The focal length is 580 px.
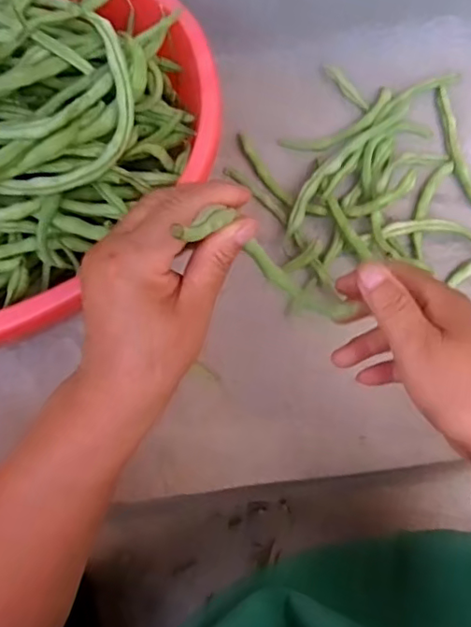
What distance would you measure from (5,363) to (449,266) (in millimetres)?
425

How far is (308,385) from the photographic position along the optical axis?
1.689 ft

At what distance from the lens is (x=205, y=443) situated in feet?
1.70

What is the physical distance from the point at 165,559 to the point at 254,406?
352mm

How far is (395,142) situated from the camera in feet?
1.81

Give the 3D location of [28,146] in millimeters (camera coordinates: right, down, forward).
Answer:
(-131, -107, 376)

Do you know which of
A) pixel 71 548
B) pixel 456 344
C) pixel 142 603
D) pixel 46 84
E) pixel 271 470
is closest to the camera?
pixel 456 344

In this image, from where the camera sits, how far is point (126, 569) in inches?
29.94

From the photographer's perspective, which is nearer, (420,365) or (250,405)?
(420,365)

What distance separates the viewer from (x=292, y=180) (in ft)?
1.89

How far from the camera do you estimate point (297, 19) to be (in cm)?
55.2

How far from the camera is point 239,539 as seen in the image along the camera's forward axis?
30.07 inches

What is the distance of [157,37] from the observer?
42.0cm

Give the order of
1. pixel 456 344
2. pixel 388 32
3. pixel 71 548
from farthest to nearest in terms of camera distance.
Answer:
pixel 388 32, pixel 71 548, pixel 456 344

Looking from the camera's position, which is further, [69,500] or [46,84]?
[46,84]

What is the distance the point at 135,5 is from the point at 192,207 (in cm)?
27.9

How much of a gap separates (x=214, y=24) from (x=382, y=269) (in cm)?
37.4

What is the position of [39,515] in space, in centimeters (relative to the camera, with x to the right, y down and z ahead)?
(-9.3, 9.6, 29.4)

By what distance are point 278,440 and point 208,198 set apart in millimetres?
287

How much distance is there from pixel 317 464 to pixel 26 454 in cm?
27.3

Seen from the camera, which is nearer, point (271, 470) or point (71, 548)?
point (71, 548)

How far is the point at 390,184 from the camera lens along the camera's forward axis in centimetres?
52.9

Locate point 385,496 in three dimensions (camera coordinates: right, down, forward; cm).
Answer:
(19.3, 23.3, 74.1)
